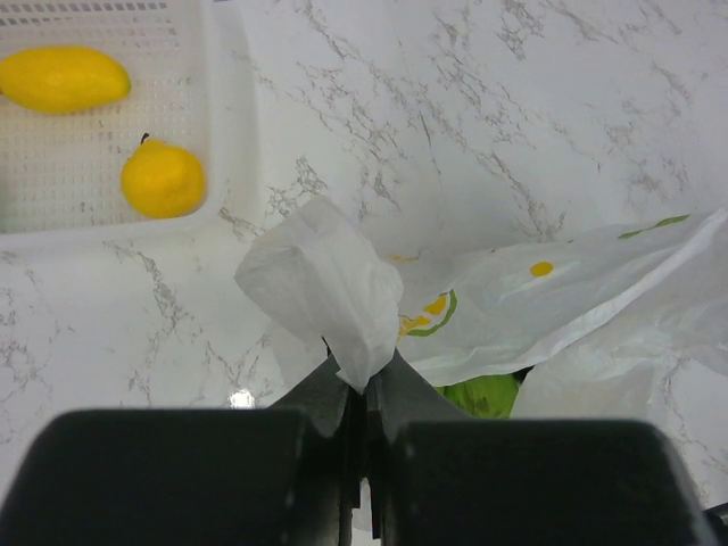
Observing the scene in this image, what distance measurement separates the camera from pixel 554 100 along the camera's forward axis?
56.2 cm

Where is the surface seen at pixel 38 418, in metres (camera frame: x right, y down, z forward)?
(-0.322, 0.139, 0.427)

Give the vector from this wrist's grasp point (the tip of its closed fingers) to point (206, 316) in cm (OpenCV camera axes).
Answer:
(-16.9, 2.5, 31.3)

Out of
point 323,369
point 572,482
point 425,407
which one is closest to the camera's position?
point 572,482

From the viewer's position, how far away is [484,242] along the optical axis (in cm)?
51.3

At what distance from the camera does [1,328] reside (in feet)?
1.438

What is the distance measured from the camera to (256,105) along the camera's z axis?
1.691 ft

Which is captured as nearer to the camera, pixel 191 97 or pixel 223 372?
pixel 223 372

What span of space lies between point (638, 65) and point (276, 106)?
479mm

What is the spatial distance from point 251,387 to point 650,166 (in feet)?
1.795

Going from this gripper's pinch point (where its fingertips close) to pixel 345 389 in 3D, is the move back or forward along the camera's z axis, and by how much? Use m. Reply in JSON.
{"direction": "back", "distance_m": 0.057}

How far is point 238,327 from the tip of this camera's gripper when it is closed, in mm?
345

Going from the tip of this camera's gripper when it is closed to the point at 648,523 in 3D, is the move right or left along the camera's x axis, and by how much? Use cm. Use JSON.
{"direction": "right", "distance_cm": 2.0}

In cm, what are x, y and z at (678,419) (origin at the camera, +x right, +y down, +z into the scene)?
(34.8, 16.3, 49.7)

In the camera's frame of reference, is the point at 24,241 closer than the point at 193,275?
Yes

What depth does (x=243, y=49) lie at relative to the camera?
1.732ft

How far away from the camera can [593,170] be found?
54.8 cm

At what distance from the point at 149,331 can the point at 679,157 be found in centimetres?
66.7

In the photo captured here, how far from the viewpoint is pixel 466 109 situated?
1.789 ft

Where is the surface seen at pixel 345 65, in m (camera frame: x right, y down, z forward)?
(-0.031, -0.254, 0.539)

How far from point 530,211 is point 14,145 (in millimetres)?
576

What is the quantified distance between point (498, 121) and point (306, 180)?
0.814 ft

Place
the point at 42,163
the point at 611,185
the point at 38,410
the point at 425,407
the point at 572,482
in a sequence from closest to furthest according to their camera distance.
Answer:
the point at 572,482
the point at 425,407
the point at 38,410
the point at 42,163
the point at 611,185

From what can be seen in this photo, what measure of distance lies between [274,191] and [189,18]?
7.52 inches

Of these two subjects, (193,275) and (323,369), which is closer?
(323,369)

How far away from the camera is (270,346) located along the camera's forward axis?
0.464 meters

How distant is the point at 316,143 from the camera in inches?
20.25
